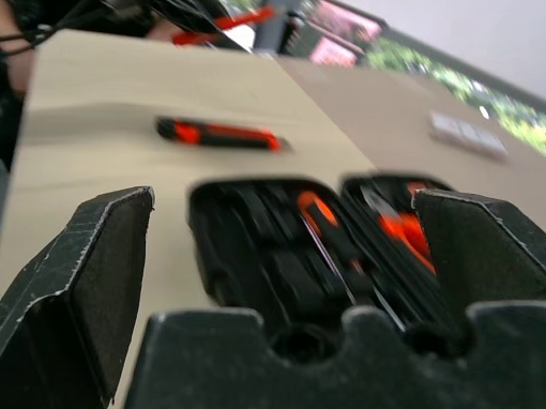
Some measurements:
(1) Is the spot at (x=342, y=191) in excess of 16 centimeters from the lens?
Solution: Yes.
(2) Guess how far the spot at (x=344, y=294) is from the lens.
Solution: 29.5 centimeters.
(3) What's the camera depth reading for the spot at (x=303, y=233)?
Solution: 34.4 centimeters.
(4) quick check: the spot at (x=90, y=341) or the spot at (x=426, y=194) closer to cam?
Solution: The spot at (x=90, y=341).
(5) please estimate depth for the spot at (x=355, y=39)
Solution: 109.2 centimeters.
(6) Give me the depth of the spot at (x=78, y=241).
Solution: 6.5 centimeters.
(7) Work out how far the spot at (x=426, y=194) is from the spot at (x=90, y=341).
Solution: 7.4 centimeters.
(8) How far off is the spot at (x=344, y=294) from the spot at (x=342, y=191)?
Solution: 13.3 centimeters.
